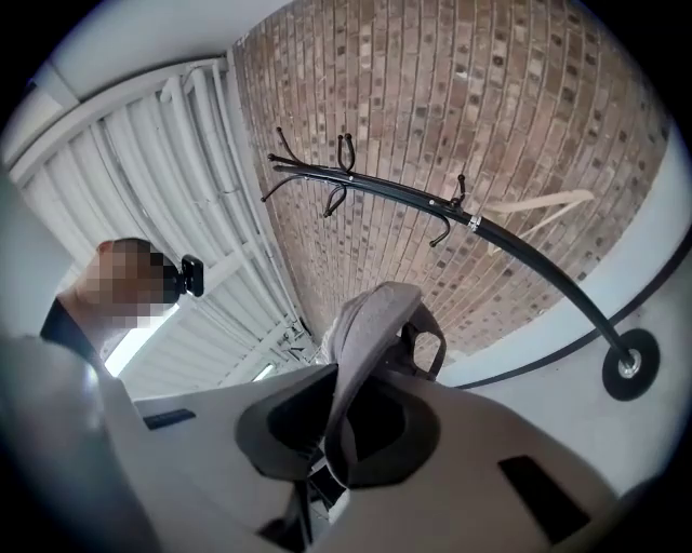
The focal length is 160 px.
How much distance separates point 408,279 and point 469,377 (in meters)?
1.28

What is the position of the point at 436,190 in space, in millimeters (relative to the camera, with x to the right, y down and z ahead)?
(407, -387, 617)

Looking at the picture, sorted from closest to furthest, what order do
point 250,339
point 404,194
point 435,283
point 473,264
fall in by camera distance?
point 404,194 → point 473,264 → point 435,283 → point 250,339

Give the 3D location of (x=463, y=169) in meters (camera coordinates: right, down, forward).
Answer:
(0.471, -0.433, 0.491)

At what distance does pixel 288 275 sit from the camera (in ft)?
7.75

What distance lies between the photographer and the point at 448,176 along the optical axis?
0.55 metres

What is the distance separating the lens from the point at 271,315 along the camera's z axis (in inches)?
118.93

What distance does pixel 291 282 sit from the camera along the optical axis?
249.5 cm

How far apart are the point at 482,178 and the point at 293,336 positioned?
3.51 metres

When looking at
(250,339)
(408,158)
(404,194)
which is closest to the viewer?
(404,194)

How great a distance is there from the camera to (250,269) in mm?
1729

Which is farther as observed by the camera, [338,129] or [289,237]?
[289,237]

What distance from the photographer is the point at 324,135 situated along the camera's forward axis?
72.6 centimetres

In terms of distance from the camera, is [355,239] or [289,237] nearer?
[355,239]

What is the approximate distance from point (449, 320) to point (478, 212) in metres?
0.76

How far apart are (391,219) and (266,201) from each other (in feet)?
4.30

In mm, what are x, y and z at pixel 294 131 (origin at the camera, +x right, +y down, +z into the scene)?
(-308, -919, 795)

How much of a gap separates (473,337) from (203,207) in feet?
8.70

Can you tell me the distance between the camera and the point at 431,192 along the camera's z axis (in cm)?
63.4

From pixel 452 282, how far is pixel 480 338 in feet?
1.73

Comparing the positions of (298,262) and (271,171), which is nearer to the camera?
(271,171)

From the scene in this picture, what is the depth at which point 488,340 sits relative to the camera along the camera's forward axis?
87.5 centimetres

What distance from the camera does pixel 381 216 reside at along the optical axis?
0.88 m
